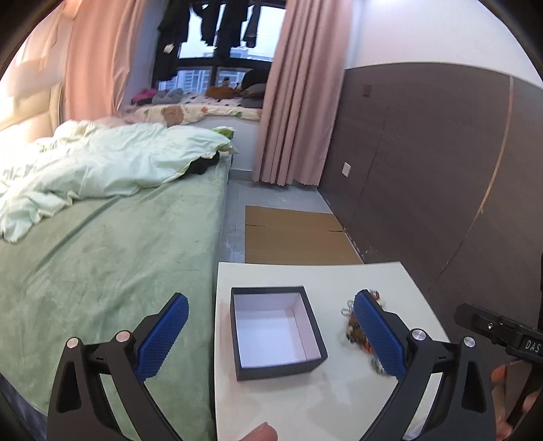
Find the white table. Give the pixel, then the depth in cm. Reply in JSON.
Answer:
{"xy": [390, 275], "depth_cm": 42.8}

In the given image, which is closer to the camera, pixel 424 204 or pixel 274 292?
pixel 274 292

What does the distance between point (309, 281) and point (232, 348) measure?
196 mm

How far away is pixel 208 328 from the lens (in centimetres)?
28.3

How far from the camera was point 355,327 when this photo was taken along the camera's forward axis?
0.30 metres

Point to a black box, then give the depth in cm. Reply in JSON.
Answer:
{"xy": [277, 331], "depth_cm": 28.9}

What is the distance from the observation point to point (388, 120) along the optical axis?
0.93 meters

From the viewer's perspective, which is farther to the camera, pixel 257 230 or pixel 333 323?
pixel 257 230

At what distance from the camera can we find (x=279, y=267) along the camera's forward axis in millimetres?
404

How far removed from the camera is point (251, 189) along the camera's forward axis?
1719 mm

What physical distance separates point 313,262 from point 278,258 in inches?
7.45

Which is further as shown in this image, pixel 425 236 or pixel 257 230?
pixel 257 230

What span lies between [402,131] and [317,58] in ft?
3.03

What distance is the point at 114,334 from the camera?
0.706 feet

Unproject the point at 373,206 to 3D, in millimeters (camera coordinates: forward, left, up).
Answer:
(1109, -595, 152)

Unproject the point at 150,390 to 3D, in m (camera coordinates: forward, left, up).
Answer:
(0.173, 0.154, -0.202)

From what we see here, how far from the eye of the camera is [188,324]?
0.27 m

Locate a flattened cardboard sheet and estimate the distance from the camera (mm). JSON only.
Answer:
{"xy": [295, 233], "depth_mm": 1304}

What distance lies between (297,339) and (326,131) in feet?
5.53

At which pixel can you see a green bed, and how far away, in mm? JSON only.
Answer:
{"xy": [101, 244], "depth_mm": 347}

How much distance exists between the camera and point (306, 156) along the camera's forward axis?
65.89 inches
